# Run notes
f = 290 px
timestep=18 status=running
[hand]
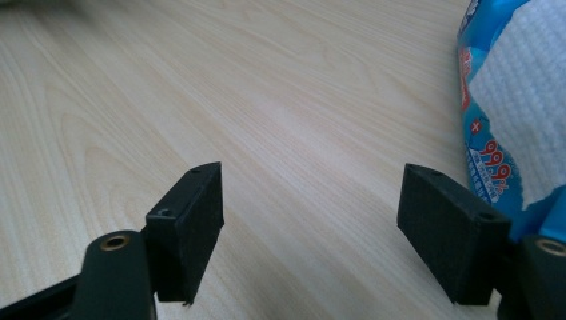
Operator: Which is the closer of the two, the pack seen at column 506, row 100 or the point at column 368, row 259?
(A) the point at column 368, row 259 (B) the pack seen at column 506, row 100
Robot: B
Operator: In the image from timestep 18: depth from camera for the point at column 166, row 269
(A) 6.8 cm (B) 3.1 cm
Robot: A
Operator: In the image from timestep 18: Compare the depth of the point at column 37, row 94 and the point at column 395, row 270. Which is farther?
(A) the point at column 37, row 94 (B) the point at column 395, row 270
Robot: A
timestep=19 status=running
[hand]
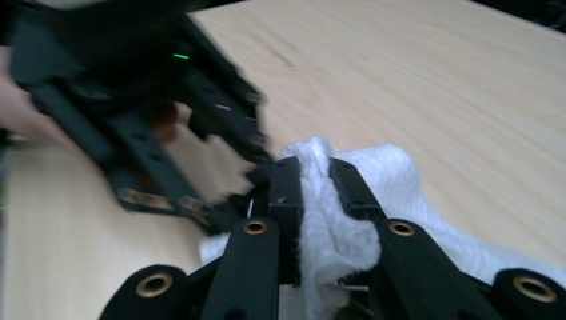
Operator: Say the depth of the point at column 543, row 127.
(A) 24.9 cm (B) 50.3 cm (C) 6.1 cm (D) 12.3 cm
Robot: A
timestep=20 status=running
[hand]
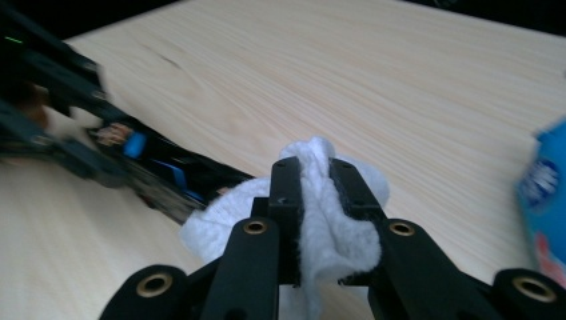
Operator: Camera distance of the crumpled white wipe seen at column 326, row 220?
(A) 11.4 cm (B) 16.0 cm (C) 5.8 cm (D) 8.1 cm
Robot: D
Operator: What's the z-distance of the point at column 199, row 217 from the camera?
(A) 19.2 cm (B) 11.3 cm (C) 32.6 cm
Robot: B
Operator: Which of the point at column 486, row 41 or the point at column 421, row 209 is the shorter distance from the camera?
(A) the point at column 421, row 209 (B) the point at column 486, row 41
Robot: A
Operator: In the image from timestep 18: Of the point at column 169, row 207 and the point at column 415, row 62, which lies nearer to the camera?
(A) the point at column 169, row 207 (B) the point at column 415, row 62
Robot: A
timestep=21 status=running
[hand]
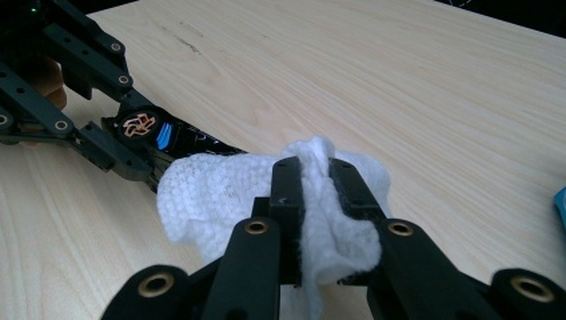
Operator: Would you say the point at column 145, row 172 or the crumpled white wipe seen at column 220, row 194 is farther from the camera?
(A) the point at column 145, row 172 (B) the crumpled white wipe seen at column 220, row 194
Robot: A
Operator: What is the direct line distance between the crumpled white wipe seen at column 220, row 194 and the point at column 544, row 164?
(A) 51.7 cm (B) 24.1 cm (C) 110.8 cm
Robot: B
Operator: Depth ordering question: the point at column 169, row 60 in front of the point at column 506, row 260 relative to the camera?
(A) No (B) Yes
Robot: A
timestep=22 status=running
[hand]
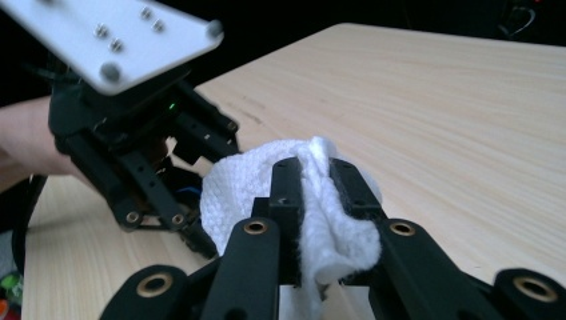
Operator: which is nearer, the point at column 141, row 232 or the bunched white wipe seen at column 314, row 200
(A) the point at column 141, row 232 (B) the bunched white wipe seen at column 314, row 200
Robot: B
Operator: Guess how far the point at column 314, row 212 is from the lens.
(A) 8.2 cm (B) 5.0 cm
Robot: A
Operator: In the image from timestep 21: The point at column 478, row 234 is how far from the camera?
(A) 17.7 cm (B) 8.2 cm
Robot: A
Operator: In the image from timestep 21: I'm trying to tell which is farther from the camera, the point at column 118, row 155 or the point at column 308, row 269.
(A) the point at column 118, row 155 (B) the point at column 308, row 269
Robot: A
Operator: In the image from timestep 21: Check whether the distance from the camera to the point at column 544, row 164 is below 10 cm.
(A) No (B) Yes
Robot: A
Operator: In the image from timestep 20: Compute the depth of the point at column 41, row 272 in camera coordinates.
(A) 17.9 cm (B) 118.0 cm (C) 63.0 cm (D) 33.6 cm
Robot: A
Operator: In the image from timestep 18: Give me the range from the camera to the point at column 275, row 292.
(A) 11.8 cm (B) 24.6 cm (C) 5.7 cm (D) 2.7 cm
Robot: A
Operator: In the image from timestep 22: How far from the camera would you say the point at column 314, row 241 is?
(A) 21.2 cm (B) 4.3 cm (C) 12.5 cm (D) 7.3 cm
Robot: D
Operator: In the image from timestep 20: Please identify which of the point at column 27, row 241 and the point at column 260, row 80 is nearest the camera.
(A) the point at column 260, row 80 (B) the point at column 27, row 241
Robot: B
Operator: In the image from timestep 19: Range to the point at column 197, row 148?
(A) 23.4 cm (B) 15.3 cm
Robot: A
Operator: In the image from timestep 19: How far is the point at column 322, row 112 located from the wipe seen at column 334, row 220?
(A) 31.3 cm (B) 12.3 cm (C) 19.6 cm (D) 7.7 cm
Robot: C
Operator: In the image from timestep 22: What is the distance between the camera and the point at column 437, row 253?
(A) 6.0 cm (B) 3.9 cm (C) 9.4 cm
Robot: A
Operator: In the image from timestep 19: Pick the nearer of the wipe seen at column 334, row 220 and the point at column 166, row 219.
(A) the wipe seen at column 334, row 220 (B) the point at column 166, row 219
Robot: A
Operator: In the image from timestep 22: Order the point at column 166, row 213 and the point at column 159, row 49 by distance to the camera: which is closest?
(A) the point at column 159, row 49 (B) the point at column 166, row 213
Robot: A
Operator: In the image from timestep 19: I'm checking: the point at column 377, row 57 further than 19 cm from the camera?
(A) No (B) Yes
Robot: B
